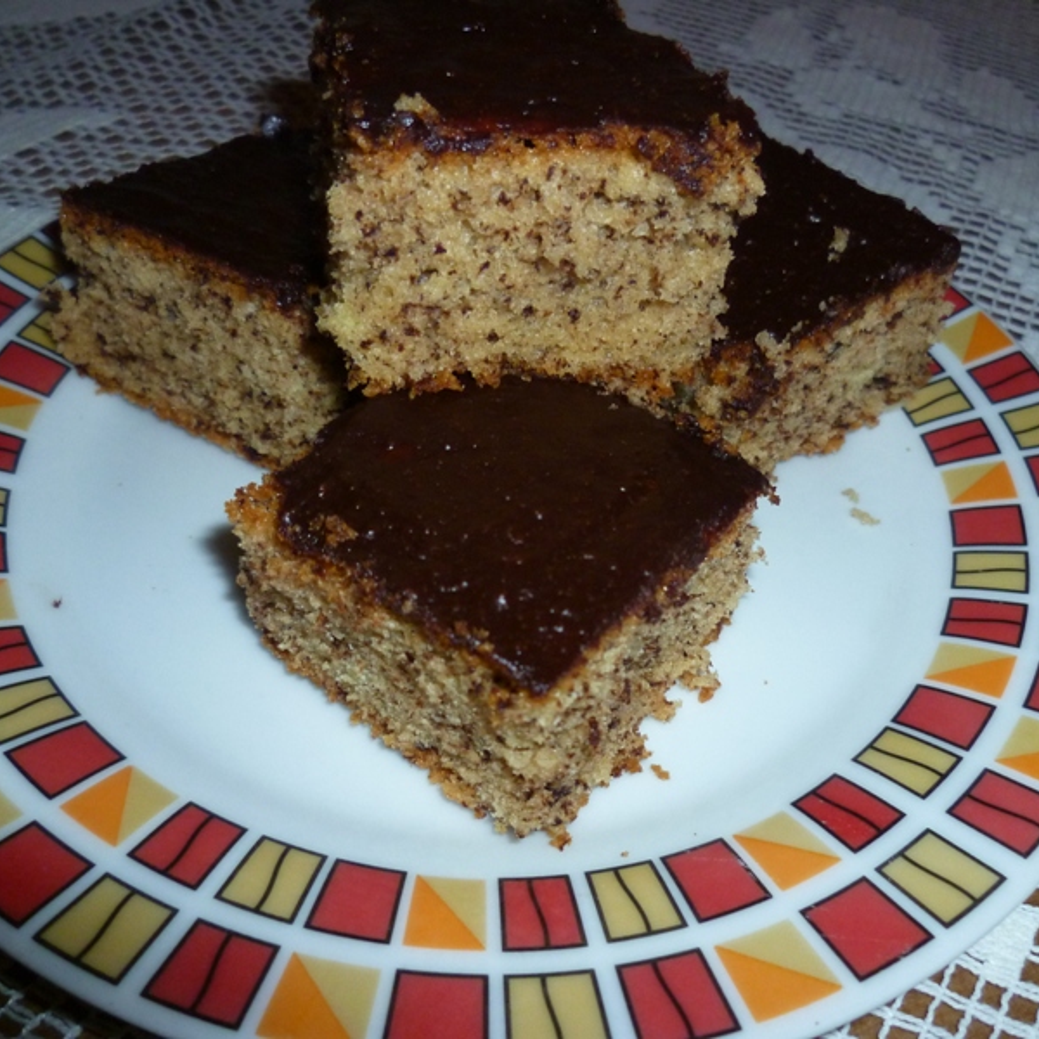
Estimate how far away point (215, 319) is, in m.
0.191
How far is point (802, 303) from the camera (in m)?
0.200
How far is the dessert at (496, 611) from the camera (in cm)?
16.7
